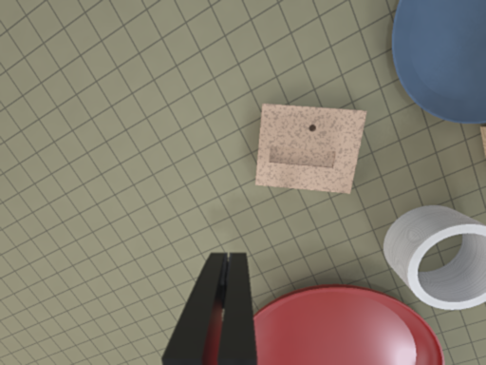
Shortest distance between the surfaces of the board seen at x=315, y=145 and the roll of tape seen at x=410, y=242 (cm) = 7
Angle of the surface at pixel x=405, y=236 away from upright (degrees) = 0
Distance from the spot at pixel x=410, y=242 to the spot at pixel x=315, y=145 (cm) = 13
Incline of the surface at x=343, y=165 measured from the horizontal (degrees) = 0
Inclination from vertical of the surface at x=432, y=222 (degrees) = 0
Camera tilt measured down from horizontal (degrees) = 74
